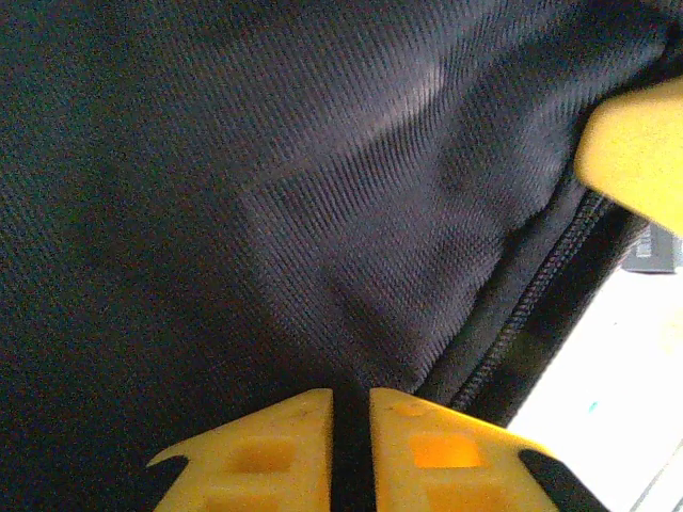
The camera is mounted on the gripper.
Prompt: depth of the student bag at [267, 192]
A) 7 cm
B) 16 cm
Response: A) 7 cm

Prompt: depth of the point at [510, 31]
A) 6 cm
B) 8 cm
Response: B) 8 cm

Prompt: depth of the point at [461, 233]
A) 4 cm
B) 6 cm
C) 9 cm
D) 14 cm
Response: C) 9 cm

Prompt: depth of the point at [380, 275]
A) 9 cm
B) 18 cm
C) 13 cm
D) 6 cm
Response: A) 9 cm

Prompt: depth of the point at [60, 346]
A) 7 cm
B) 5 cm
C) 3 cm
D) 4 cm
Response: A) 7 cm

Prompt: depth of the point at [197, 424]
A) 9 cm
B) 6 cm
Response: A) 9 cm

Prompt: Estimate the distance from the camera to the point at [116, 447].
A) 15 cm
B) 8 cm
C) 27 cm
Response: B) 8 cm

Prompt: please estimate depth for the point at [88, 474]
A) 17 cm
B) 8 cm
Response: B) 8 cm

